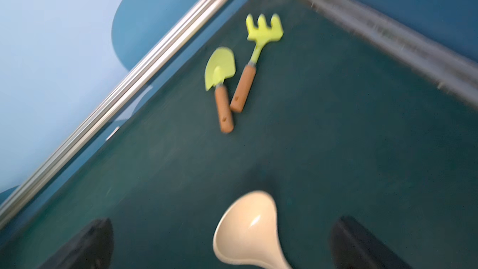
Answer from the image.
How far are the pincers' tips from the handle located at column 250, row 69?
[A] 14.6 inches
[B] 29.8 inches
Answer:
A
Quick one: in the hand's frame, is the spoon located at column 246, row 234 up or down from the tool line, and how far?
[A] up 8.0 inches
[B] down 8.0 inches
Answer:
B
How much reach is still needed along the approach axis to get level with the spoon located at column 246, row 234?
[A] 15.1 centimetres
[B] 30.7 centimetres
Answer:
A
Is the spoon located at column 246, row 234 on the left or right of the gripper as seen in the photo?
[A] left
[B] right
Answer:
B
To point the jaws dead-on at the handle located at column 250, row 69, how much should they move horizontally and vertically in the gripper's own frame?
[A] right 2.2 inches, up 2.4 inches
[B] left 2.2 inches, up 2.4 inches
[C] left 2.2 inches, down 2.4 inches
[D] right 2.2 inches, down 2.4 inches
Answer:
D
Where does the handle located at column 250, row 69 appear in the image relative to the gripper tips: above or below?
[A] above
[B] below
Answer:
A
